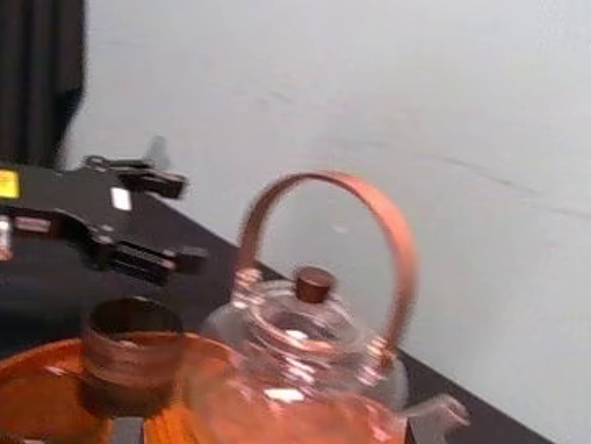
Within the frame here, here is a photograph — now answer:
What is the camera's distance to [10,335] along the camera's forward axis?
0.49m

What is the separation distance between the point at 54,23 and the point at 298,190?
0.57 metres

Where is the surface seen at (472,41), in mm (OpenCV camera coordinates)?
(146, -149, 549)

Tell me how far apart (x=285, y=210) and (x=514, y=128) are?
0.28 m

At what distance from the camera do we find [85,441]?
1.008ft

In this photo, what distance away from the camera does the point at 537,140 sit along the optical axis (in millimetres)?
516

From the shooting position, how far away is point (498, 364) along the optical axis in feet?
1.83

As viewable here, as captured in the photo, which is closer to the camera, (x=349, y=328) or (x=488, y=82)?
(x=349, y=328)

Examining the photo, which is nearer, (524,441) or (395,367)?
(395,367)

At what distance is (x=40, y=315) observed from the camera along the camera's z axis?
53.1cm

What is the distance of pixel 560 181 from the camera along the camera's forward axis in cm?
50.6

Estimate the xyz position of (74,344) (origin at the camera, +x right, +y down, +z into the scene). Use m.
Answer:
(-0.164, 0.091, 0.465)

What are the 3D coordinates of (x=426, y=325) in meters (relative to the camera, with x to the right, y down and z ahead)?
(0.121, 0.096, 0.607)

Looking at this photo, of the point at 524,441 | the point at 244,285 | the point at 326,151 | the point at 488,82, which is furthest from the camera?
the point at 326,151

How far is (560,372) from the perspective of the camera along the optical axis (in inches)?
20.41

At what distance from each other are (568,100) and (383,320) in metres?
0.27

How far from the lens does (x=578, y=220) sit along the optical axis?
0.50 meters

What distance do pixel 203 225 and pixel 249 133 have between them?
15.3 centimetres

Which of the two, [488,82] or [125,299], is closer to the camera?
[125,299]

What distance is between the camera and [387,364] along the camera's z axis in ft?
1.23

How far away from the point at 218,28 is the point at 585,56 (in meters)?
0.45

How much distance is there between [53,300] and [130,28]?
1.724ft

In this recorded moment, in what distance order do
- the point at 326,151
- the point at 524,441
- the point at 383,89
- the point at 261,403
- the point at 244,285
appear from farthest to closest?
the point at 326,151, the point at 383,89, the point at 524,441, the point at 244,285, the point at 261,403
